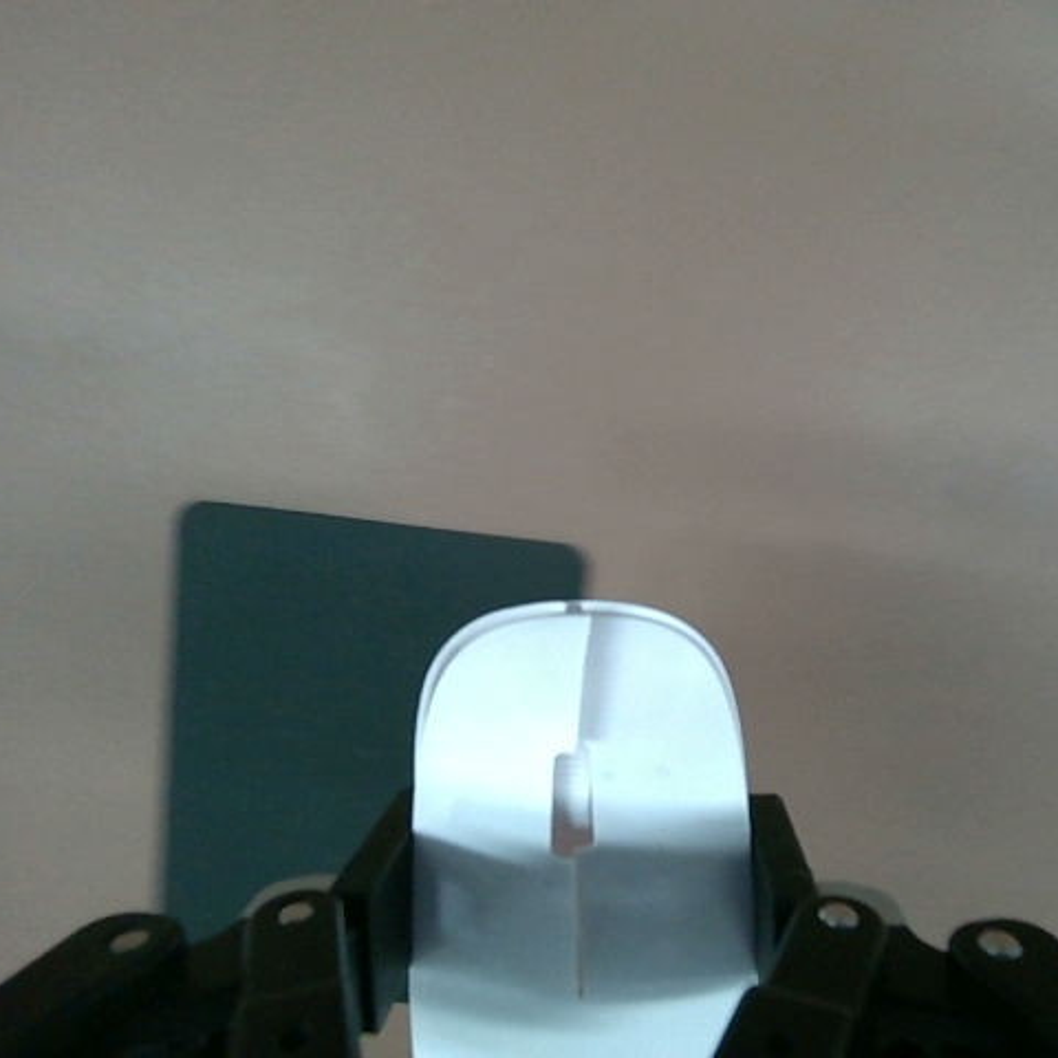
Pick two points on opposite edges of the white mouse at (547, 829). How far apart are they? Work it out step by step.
Real size ≈ 5.2 cm
Opposite edges: (415, 829), (748, 829)
Apparent size = 748 − 415 = 333 px
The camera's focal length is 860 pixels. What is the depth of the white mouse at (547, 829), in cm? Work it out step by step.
Distance from the camera = focal length × real size / apparent size = 860 × 5.2 / 333 = 13.4 cm
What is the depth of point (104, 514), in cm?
33.0
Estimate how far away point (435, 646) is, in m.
0.34
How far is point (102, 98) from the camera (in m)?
0.31
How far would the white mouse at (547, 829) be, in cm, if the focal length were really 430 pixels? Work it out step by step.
Distance from the camera = focal length × real size / apparent size = 430 × 5.2 / 333 = 6.7 cm
